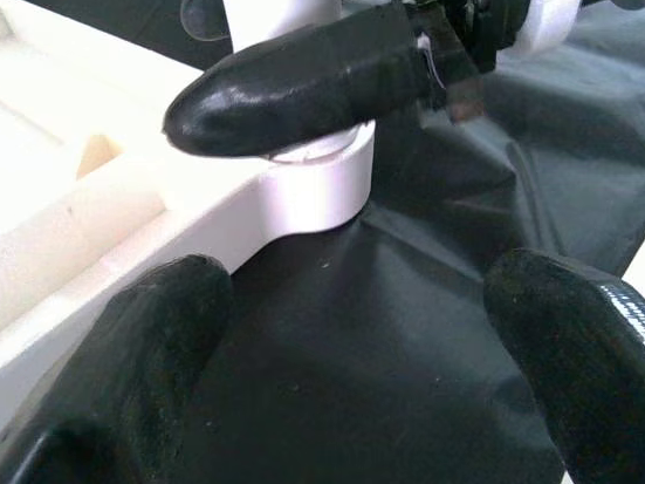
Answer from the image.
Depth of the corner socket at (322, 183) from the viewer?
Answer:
17.0 centimetres.
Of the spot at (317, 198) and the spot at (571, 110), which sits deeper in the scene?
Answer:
The spot at (571, 110).
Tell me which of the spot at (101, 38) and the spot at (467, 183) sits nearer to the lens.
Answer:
The spot at (467, 183).
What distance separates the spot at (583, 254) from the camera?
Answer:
17.2 centimetres.
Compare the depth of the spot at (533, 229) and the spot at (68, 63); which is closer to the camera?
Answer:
The spot at (533, 229).
